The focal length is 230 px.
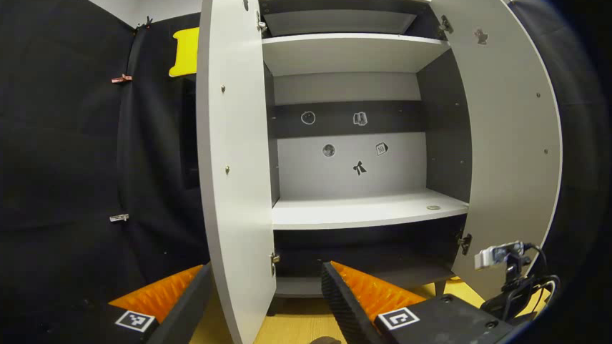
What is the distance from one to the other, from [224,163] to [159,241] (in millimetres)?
1013

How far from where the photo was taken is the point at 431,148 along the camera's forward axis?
26.14 inches

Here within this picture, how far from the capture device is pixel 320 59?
57.7 centimetres

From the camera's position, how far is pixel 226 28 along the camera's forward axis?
0.227 m

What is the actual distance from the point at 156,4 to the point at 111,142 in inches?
43.39

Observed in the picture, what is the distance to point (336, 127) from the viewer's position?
0.719 meters

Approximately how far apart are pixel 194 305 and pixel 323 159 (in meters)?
0.659

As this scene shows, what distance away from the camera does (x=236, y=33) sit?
0.867 feet

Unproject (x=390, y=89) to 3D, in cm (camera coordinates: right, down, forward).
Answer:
(30.1, -30.7, 69.8)

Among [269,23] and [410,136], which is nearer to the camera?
[269,23]

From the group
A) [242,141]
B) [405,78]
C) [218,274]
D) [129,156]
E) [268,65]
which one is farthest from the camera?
[129,156]

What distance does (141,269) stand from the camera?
79.2 centimetres

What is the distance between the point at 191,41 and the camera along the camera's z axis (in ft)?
2.858

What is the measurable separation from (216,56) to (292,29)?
1.975 ft

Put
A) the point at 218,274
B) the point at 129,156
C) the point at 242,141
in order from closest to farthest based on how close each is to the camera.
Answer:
the point at 218,274 < the point at 242,141 < the point at 129,156

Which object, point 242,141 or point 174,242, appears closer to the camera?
point 242,141

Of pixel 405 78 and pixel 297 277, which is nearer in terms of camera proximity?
pixel 297 277

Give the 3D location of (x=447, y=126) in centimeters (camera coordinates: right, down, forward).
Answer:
(40.6, -13.4, 54.2)

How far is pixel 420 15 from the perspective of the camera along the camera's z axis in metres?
0.485

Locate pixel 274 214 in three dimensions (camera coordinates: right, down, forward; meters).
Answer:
(-0.072, 0.113, 0.522)

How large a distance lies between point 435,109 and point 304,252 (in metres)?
0.640

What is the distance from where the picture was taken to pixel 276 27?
615 mm

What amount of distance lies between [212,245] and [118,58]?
3.953 feet
